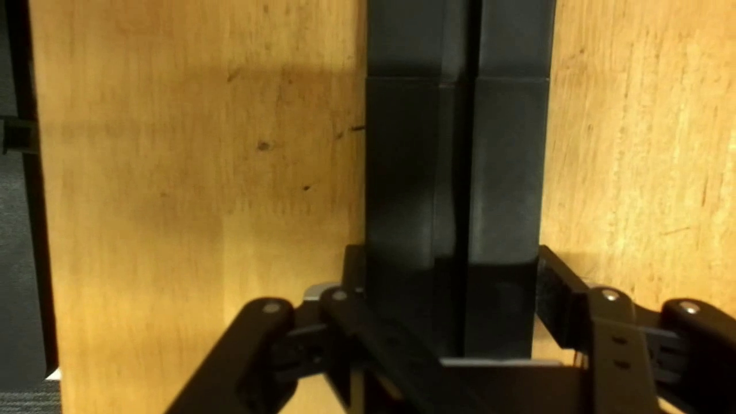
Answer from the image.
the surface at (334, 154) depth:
16 centimetres
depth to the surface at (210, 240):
17 centimetres
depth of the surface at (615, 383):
8 centimetres
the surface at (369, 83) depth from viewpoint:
14 centimetres
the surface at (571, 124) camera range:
16 centimetres
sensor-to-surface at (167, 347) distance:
17 centimetres
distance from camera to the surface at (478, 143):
15 centimetres
